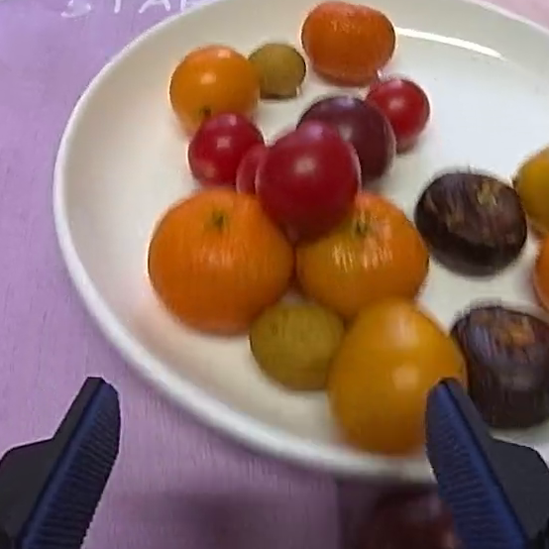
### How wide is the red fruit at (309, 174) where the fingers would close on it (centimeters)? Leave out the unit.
3.2

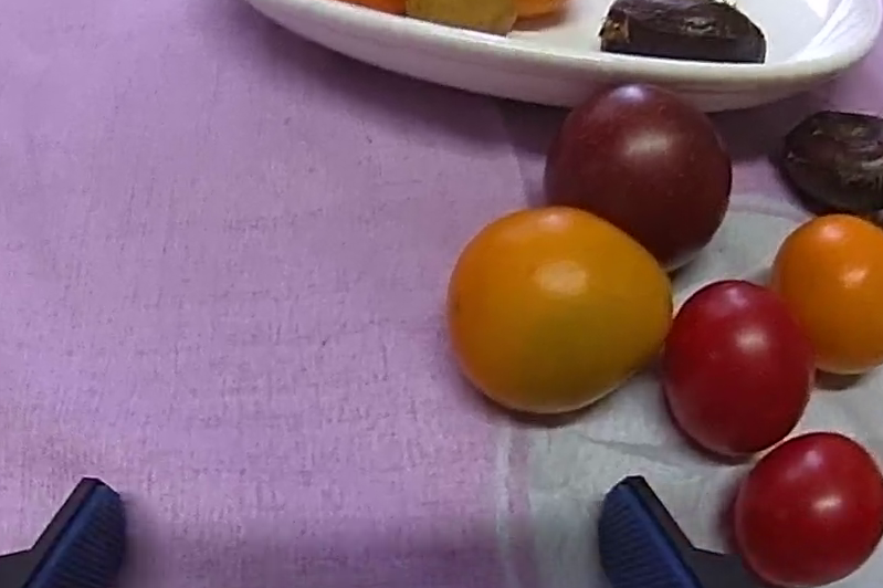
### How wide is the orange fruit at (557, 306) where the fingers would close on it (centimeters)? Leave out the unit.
3.9

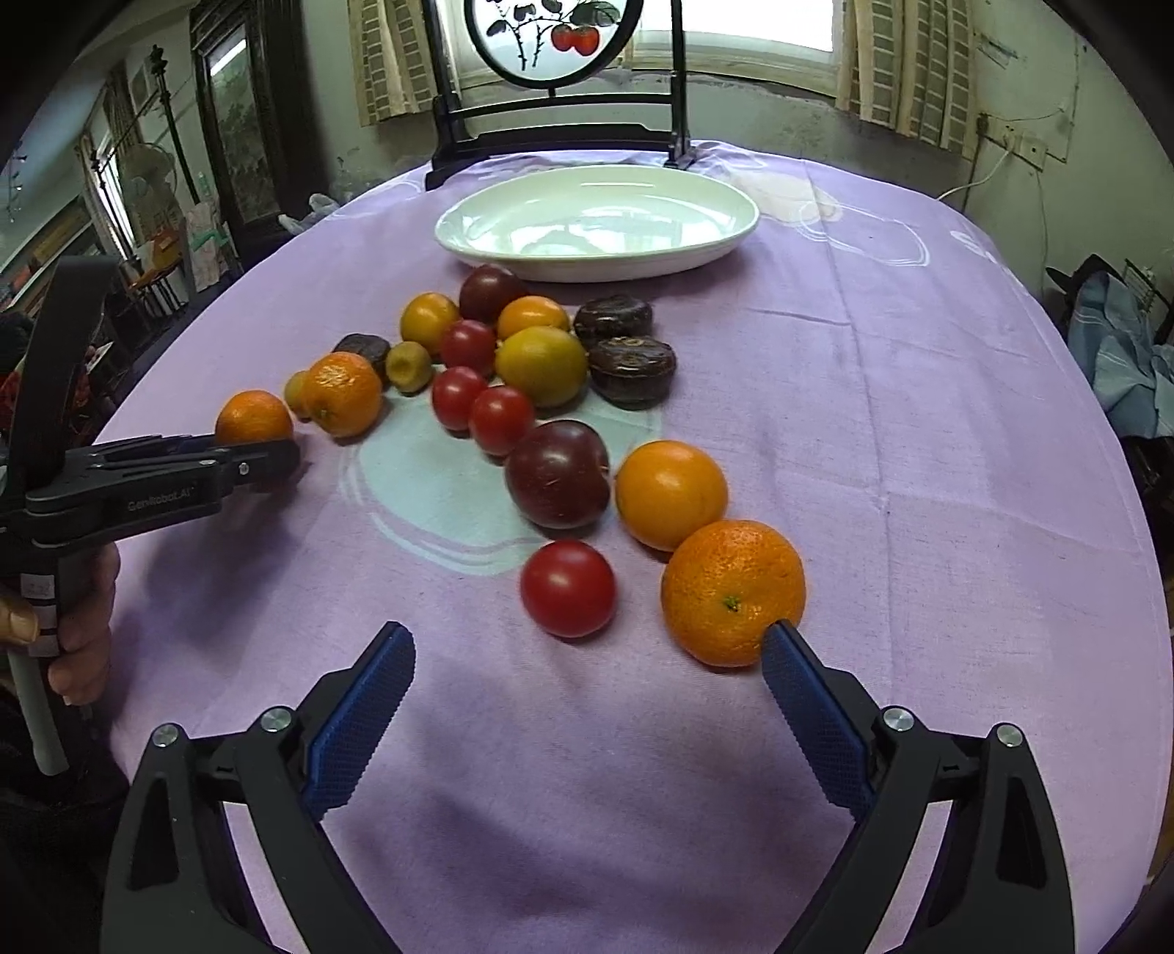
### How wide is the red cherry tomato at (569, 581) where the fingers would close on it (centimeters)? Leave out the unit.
2.8

